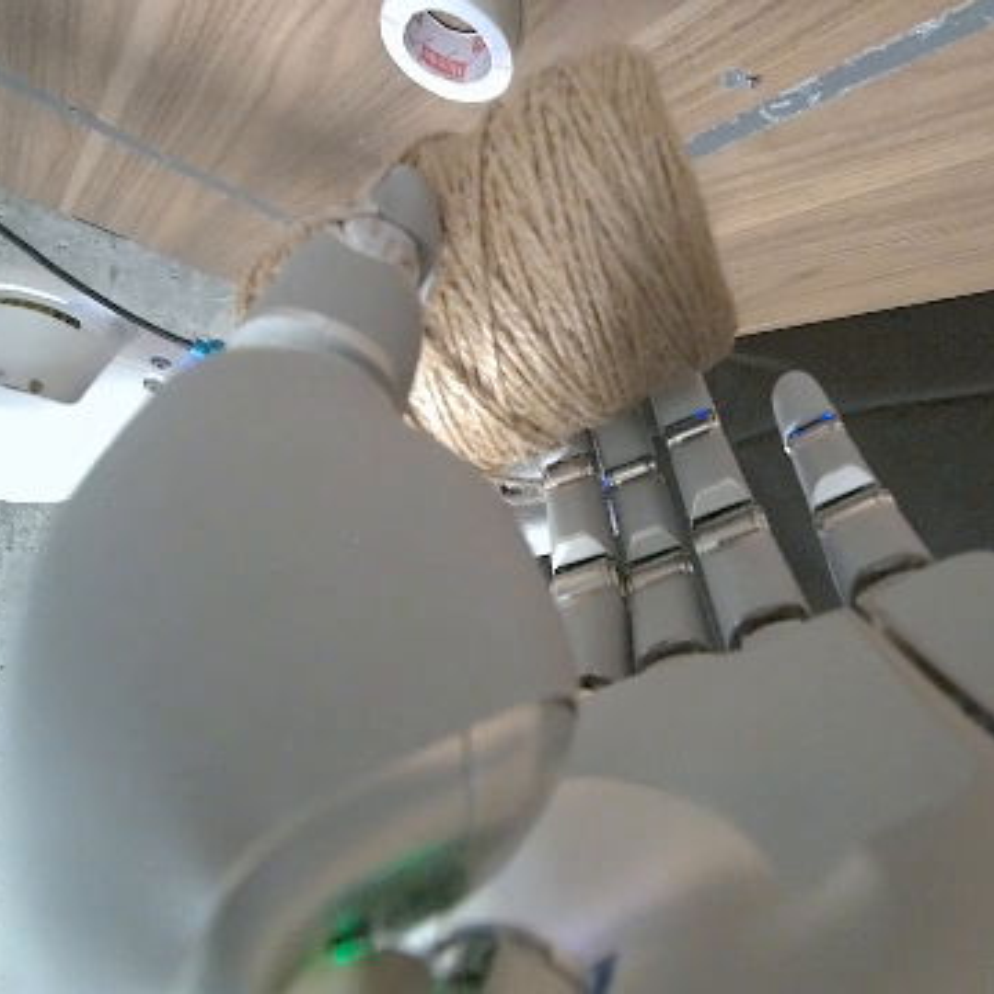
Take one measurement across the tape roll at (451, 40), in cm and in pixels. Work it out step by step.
True span ≈ 6.7 cm
Edges: (387, 51), (514, 51)
Apparent span = 514 - 387 = 127 px
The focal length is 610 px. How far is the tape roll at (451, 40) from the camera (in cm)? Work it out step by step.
Depth = focal length · true span / apparent span = 610 · 6.7 / 127 = 32.2 cm
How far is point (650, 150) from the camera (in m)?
0.11
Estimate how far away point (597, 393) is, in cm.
12.5
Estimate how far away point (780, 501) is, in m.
0.59
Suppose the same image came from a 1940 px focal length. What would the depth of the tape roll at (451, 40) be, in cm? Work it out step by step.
Depth = focal length · true span / apparent span = 1940 · 6.7 / 127 = 102.3 cm
